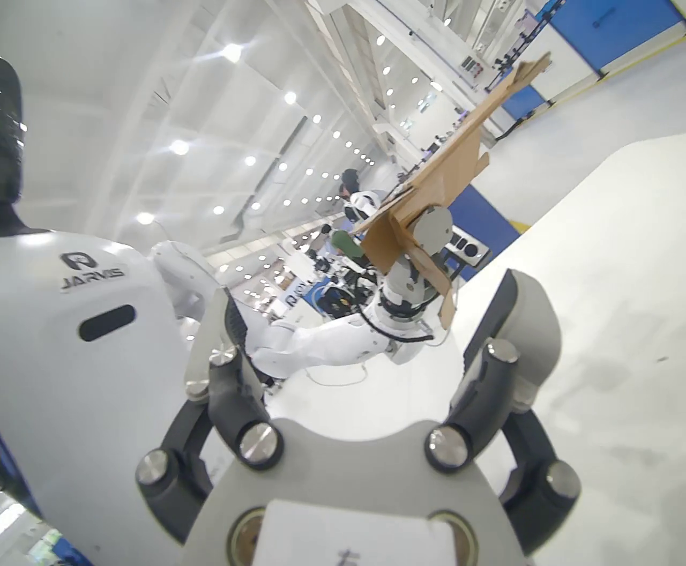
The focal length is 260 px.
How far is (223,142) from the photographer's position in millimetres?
4416

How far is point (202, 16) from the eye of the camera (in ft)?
9.510

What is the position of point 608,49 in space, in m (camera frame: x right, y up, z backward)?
(3.188, 2.627, -2.852)

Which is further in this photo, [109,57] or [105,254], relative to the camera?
[109,57]

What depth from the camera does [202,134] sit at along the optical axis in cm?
402.2

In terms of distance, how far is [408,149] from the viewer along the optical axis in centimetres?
606.7

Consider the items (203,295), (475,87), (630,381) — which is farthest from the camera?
(475,87)

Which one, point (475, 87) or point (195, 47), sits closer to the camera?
point (195, 47)

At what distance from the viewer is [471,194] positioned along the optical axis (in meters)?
1.353

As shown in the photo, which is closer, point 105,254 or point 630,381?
point 630,381

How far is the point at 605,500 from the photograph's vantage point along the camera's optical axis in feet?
0.627

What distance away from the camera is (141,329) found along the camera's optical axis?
0.313 meters

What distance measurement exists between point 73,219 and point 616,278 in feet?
17.067

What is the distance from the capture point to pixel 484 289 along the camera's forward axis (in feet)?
2.016

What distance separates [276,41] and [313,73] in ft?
3.631

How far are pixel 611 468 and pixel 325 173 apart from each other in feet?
22.814

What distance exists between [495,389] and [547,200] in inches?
104.51

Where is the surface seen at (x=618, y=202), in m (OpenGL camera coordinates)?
(0.508, 0.113, -0.462)

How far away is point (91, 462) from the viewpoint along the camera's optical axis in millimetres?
229

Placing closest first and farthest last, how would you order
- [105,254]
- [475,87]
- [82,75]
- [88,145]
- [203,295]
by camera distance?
[105,254], [203,295], [82,75], [88,145], [475,87]

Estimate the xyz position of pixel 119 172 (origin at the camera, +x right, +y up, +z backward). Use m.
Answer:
(-3.232, 1.277, -3.396)

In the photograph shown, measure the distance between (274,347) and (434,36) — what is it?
527.0 cm

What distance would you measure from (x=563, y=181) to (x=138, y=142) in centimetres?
495.4
